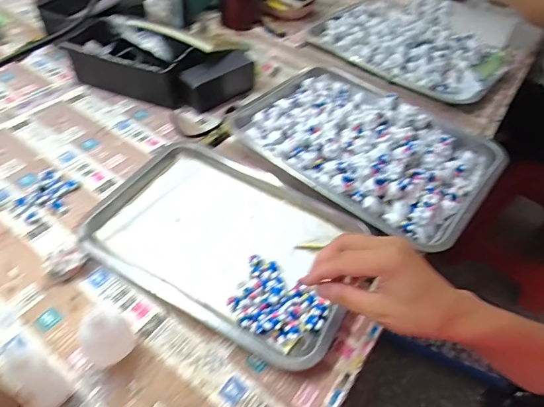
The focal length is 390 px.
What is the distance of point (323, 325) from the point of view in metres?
0.394

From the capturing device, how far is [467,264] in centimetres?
119.8

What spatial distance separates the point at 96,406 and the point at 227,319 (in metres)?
0.135

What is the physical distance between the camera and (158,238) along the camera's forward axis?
0.465 metres

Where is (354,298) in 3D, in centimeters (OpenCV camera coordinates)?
(7.0, 8.1, 33.2)

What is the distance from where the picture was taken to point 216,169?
537 mm

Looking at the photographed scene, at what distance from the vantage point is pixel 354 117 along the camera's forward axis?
1.834ft

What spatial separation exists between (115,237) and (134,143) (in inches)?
6.88

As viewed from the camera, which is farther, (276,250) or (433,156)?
(433,156)

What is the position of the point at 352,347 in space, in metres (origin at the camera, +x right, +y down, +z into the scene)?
(0.081, 0.146, 0.396)

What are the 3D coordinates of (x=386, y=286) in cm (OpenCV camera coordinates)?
(9.2, 6.7, 31.6)

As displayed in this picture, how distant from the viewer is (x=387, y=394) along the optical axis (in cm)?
103.5

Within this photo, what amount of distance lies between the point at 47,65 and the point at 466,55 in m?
0.758

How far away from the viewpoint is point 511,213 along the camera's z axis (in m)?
1.387

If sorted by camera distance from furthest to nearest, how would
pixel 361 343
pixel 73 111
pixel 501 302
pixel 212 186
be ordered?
pixel 501 302 > pixel 73 111 > pixel 212 186 > pixel 361 343

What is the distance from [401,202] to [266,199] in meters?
0.170

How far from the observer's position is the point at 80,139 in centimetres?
57.0

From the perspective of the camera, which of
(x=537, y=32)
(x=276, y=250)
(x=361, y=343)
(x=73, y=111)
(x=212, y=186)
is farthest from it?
(x=537, y=32)

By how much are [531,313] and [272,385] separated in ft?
3.986

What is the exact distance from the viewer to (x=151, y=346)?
0.381 meters

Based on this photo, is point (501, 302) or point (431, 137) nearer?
point (431, 137)

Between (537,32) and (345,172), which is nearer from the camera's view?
(345,172)

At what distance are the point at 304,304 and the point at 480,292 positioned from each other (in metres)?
1.051
